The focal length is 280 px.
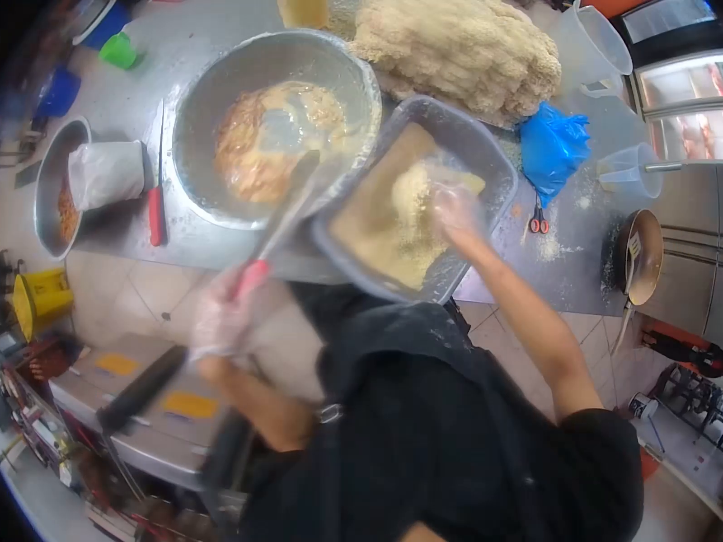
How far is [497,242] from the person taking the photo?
1.845ft

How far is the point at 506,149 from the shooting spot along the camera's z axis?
536 mm

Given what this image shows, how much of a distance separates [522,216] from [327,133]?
0.47 m

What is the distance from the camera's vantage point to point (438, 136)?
0.49m

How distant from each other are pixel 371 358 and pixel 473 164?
43.8 cm

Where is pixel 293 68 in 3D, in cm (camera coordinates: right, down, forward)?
(-14.7, -41.2, 44.5)

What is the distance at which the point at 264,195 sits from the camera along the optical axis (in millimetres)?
500

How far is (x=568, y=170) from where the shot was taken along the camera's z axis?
18.29 inches

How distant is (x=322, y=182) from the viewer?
0.36 m

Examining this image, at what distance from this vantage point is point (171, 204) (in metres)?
0.46

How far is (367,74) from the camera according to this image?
369mm

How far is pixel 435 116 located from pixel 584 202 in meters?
0.50

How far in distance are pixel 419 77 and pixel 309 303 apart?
50.6 cm

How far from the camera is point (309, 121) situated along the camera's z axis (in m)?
0.50

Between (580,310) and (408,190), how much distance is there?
60.7 centimetres

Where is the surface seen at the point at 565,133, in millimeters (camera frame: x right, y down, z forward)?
(391, -279, 384)

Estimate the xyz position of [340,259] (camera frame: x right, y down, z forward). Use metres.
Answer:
(-0.034, -0.018, 0.451)

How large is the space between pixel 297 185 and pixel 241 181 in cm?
17.9
